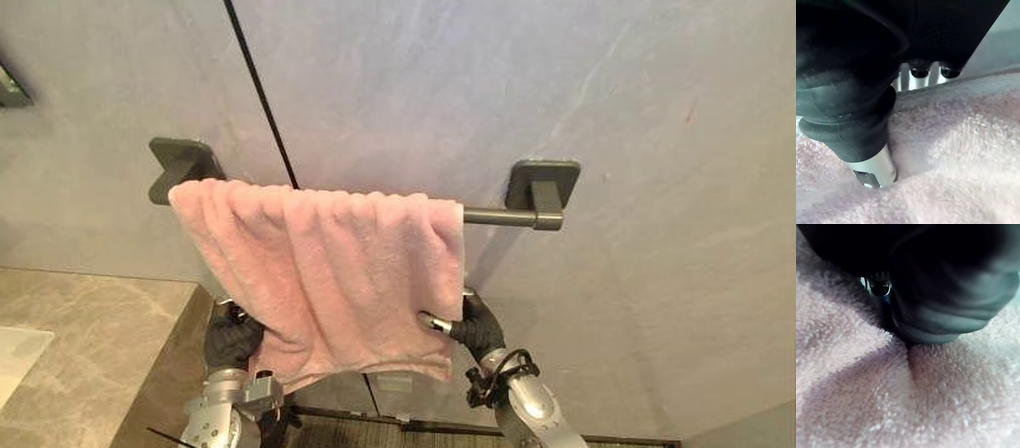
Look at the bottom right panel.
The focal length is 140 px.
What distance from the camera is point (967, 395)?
70mm

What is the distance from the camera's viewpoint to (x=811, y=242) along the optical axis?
82 mm

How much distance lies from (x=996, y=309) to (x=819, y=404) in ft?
0.31

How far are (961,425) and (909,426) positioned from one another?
0.076ft

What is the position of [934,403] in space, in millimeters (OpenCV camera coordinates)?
(13, 34, 69)

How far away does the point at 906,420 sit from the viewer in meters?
0.06

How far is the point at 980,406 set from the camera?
0.07m

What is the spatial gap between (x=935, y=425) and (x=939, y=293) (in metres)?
0.06

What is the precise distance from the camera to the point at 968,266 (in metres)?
0.05

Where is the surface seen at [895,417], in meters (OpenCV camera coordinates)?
(-0.006, 0.038, 0.064)

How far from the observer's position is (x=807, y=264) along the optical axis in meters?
0.08

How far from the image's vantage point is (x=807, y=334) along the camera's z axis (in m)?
0.07

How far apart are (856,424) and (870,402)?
1.1 centimetres

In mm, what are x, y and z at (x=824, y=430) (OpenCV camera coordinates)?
(-36, 41, 58)

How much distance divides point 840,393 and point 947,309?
67 mm

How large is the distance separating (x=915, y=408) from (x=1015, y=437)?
1.79 inches

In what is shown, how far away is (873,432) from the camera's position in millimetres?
59

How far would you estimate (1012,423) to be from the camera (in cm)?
6.4
